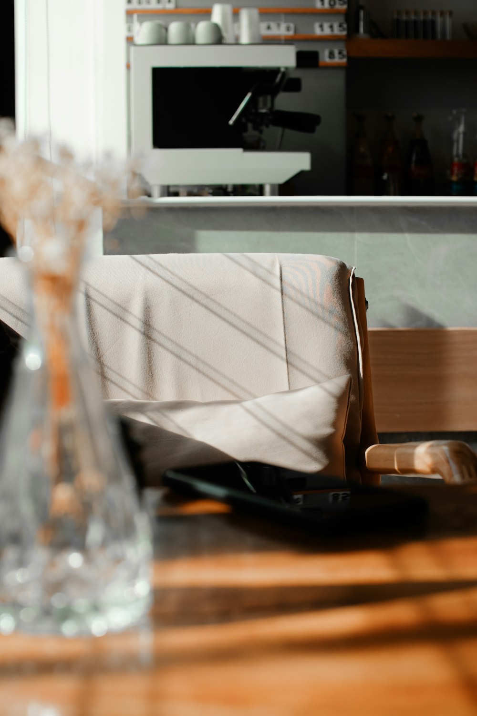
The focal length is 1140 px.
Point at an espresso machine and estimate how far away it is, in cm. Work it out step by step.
Position in the image: (212, 115)
Edges: (129, 107), (316, 125)
Apparent size = sqrt((316 - 129)^2 + (125 - 107)^2) = 188 px
Real size ≈ 56.1 cm
Depth = focal length * real size / apparent size = 1140 * 56.1 / 188 = 340.2 cm
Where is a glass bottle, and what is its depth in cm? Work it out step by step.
Position in the image: (460, 157)
Edges: (458, 110), (461, 195)
Apparent size = sqrt((461 - 458)^2 + (195 - 110)^2) = 85 px
Real size ≈ 29.2 cm
Depth = focal length * real size / apparent size = 1140 * 29.2 / 85 = 391.6 cm
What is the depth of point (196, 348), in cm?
237.4
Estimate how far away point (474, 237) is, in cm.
318.5
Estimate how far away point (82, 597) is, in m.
1.57
